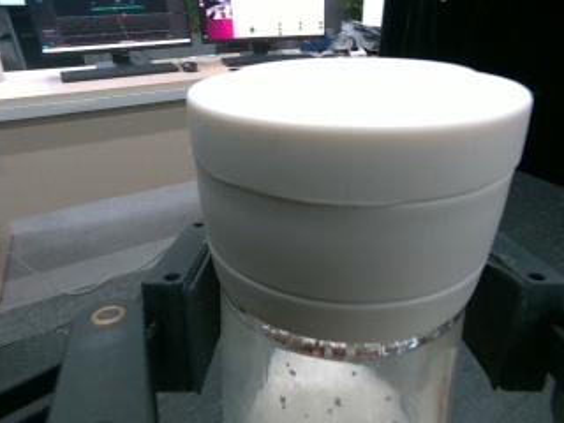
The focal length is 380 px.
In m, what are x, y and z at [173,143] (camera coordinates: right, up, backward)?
(-0.426, 0.269, -1.537)

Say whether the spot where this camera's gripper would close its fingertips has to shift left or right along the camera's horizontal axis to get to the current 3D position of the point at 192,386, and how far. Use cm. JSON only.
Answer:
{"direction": "left", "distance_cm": 3.4}

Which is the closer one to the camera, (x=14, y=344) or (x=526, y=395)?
(x=526, y=395)

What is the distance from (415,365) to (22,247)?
2.139 m

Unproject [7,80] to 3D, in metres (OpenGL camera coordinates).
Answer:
(-1.022, 0.491, -1.477)

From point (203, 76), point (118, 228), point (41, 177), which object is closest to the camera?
point (41, 177)

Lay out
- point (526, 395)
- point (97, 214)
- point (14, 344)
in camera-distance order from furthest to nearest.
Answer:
point (97, 214) > point (14, 344) > point (526, 395)

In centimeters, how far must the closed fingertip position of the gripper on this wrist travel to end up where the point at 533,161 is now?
129.8

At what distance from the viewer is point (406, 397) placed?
67mm

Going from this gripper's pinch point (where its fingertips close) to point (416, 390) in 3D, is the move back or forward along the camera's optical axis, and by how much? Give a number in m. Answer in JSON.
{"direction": "back", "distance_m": 0.045}

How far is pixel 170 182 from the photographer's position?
5.287 feet

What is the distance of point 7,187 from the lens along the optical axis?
1.356 metres

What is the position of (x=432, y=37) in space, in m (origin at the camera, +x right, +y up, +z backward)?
(0.520, 0.599, -1.286)

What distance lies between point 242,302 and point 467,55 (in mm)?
1457

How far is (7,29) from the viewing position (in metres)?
3.616

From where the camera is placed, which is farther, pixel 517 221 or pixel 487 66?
pixel 487 66

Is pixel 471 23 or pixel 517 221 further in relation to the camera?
pixel 471 23

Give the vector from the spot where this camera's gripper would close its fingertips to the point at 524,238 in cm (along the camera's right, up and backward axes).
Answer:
(18.4, -1.5, -19.1)

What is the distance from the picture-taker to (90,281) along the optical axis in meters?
1.599

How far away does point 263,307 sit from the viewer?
2.53 inches

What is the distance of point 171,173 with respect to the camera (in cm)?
158.7

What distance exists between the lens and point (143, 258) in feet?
5.685

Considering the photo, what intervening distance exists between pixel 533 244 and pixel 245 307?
1.018ft

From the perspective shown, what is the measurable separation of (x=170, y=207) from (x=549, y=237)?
2.012 meters

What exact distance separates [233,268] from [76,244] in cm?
201.4

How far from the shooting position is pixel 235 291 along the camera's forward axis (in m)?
0.068

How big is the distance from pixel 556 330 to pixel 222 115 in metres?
0.070
